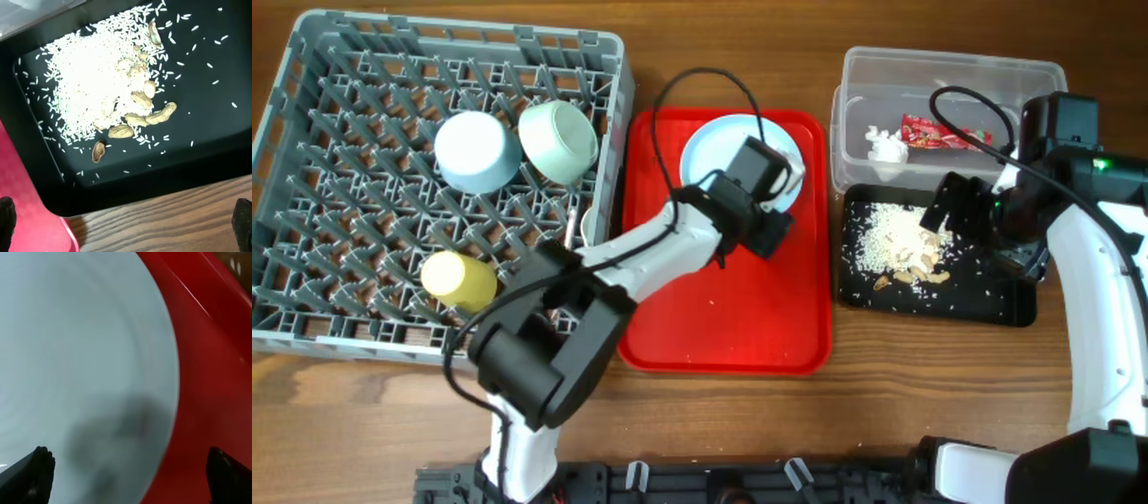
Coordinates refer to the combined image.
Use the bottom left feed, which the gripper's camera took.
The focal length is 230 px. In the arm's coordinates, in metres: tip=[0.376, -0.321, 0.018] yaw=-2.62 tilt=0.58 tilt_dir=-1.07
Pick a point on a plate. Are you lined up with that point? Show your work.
Plate: pixel (11, 357)
Where the gripper would land: (128, 455)
Gap right in the image ~ -0.058 m
Gap up in the image ~ 0.046 m
Image right, in the arm's axes = (cos(yaw), sin(yaw)) = (cos(-2.62), sin(-2.62)) = (-0.867, -0.498)
Image up, in the arm's axes = (-sin(yaw), cos(yaw)) = (0.498, -0.867)
Move = gap right * image right + gap up * image up = -0.058 * (-0.867, -0.498) + 0.046 * (0.498, -0.867) = (0.073, -0.011) m
Target = tip + move = (0.376, -0.321) + (0.073, -0.011) = (0.449, -0.332) m
Distance to move = sqrt(0.073**2 + (-0.011)**2) = 0.074 m
Lined up (within 0.02 m)? 0.074 >= 0.02, so no
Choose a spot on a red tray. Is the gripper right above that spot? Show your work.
Red tray: pixel (235, 413)
Where the gripper would land: (128, 455)
Gap right in the image ~ 0.057 m
Gap up in the image ~ 0.018 m
Image right, in the arm's axes = (cos(yaw), sin(yaw)) = (cos(-2.62), sin(-2.62)) = (-0.867, -0.498)
Image up, in the arm's axes = (-sin(yaw), cos(yaw)) = (0.498, -0.867)
Move = gap right * image right + gap up * image up = 0.057 * (-0.867, -0.498) + 0.018 * (0.498, -0.867) = (-0.040, -0.044) m
Target = tip + move = (0.376, -0.321) + (-0.040, -0.044) = (0.336, -0.365) m
Distance to move = sqrt((-0.040)**2 + (-0.044)**2) = 0.059 m
Lined up (within 0.02 m)? 0.059 >= 0.02, so no
